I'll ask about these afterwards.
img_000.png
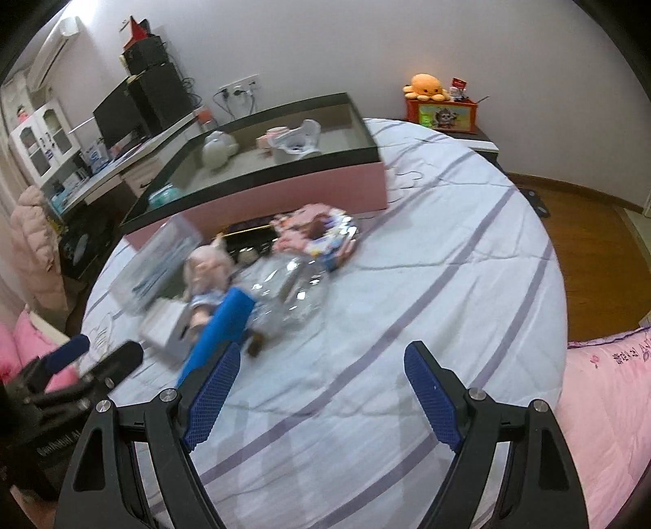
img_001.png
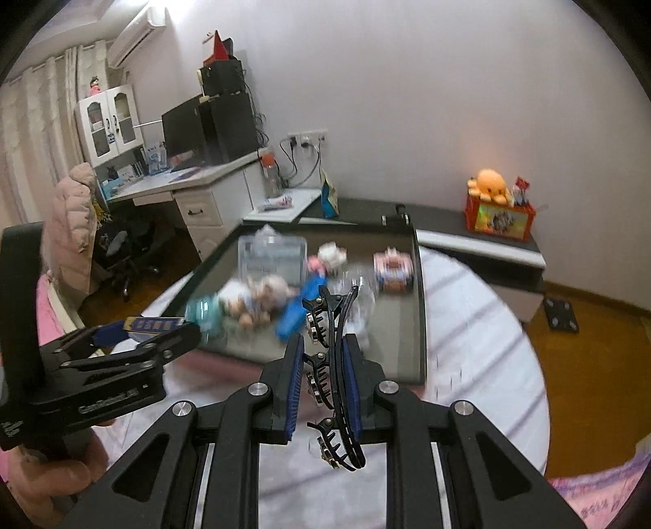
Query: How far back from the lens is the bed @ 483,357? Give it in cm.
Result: 21.3 cm
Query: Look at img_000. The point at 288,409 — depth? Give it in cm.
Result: 12.6 cm
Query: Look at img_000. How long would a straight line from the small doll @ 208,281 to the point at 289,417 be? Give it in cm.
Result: 10.6 cm
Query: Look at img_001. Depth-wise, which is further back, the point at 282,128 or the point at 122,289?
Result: the point at 122,289
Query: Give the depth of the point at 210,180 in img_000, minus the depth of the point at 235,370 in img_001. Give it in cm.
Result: 11.3 cm
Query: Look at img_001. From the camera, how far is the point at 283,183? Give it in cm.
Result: 144.4 cm
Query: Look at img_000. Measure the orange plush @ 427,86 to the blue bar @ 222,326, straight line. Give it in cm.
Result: 117.2 cm
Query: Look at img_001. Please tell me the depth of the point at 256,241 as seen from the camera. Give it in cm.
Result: 30.8 cm
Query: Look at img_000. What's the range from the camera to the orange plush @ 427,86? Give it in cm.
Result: 75.9 cm
